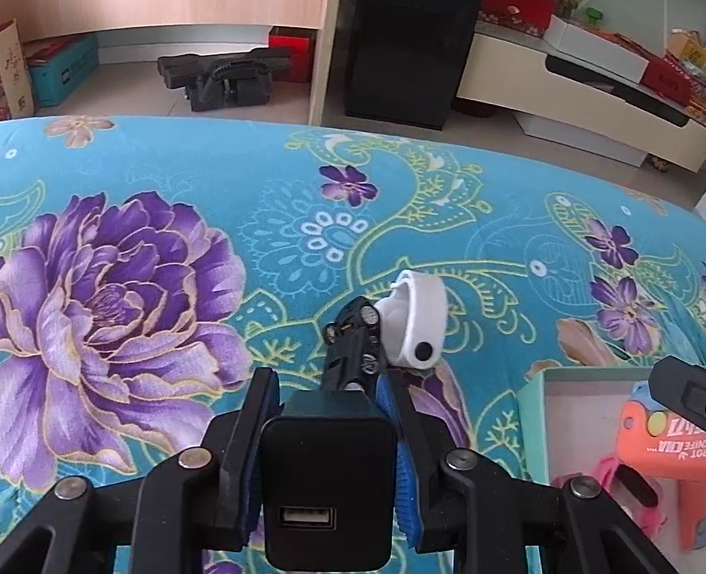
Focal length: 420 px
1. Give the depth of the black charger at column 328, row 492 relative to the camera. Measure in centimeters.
8.1 cm
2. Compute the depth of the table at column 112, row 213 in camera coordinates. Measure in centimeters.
26.0 cm
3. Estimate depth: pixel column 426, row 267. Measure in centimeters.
27.7 cm
